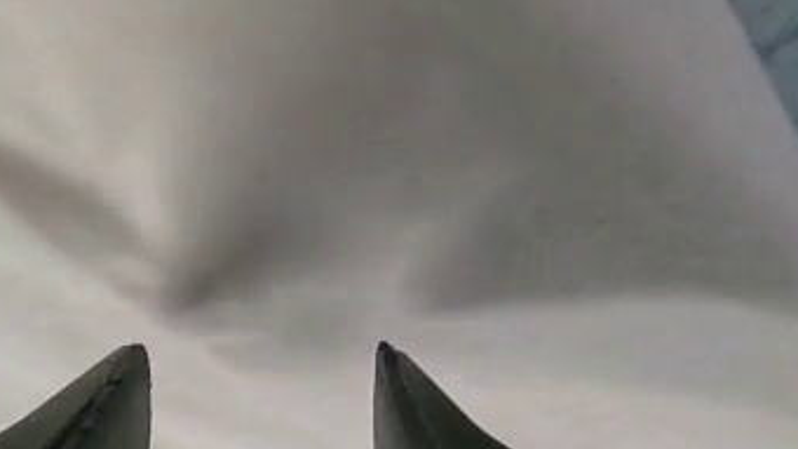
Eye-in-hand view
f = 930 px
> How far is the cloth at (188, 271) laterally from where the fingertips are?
1.2 centimetres left
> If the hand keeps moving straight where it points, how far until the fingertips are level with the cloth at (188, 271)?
1.6 centimetres
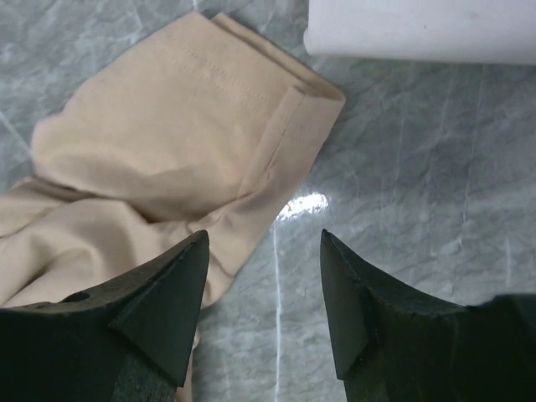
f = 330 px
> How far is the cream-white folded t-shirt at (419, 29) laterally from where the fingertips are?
5.6 centimetres right
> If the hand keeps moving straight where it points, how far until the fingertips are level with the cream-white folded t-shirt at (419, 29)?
3.8 centimetres
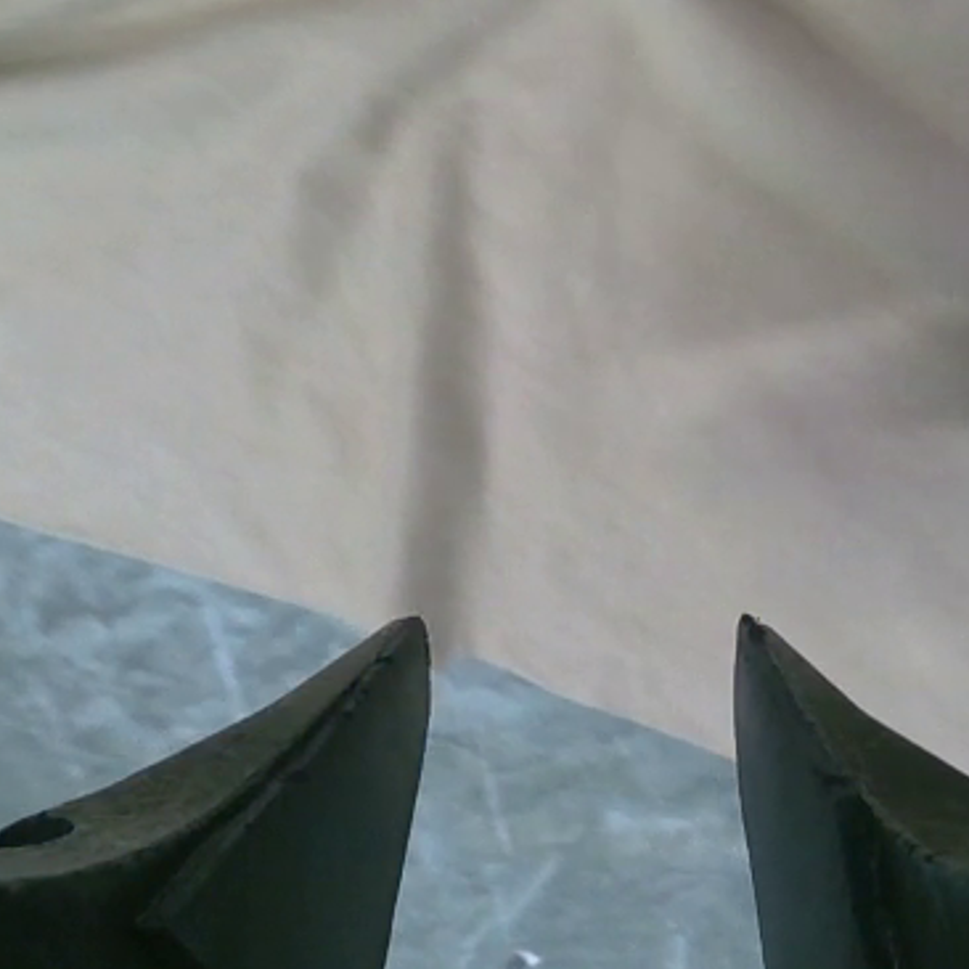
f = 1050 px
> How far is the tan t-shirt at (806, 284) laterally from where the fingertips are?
3.6 centimetres right
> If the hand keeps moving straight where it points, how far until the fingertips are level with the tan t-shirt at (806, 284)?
5.5 centimetres
